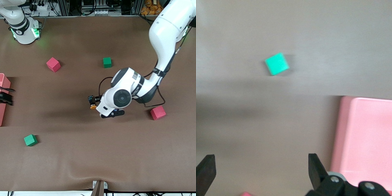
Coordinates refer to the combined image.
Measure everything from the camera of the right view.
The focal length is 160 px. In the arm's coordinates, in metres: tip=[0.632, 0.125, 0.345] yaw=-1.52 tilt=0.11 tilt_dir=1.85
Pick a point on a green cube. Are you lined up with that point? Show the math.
Green cube: pixel (276, 64)
Going straight down, the gripper lands at: (279, 101)
Offset right in the image ≈ -0.003 m
Offset up in the image ≈ 0.113 m
Image right, in the arm's axes = (cos(yaw), sin(yaw)) = (cos(-1.52), sin(-1.52)) = (0.051, -0.999)
Image up, in the arm's axes = (-sin(yaw), cos(yaw)) = (0.999, 0.051)
Move = offset right * image right + offset up * image up = -0.003 * (0.051, -0.999) + 0.113 * (0.999, 0.051) = (0.113, 0.009) m
Target = tip + move = (0.632, 0.125) + (0.113, 0.009) = (0.745, 0.134) m
Distance to move = sqrt(0.113^2 + 0.009^2) = 0.113 m
Lined up (within 0.02 m)? 0.113 >= 0.02, so no
